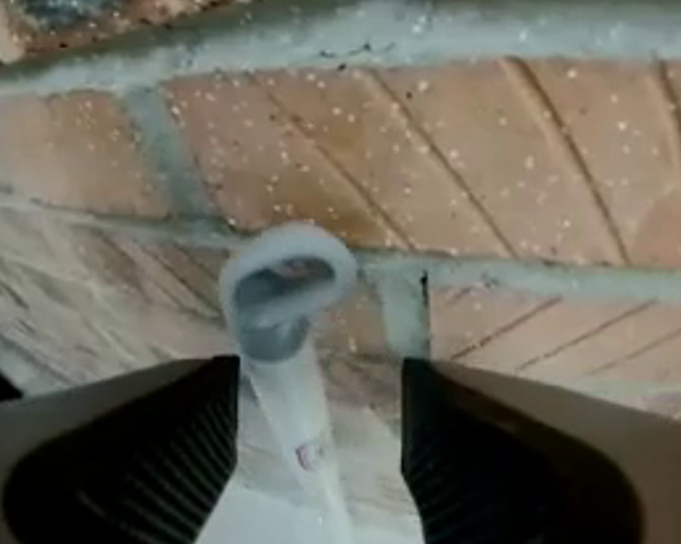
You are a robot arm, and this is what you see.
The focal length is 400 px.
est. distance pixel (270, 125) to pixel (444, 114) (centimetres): 3.5
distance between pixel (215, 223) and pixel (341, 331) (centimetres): 5.8
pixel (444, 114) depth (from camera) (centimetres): 6.4
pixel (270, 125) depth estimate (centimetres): 7.6
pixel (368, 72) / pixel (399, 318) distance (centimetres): 7.9
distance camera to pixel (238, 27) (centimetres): 6.0
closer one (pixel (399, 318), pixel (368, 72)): pixel (368, 72)
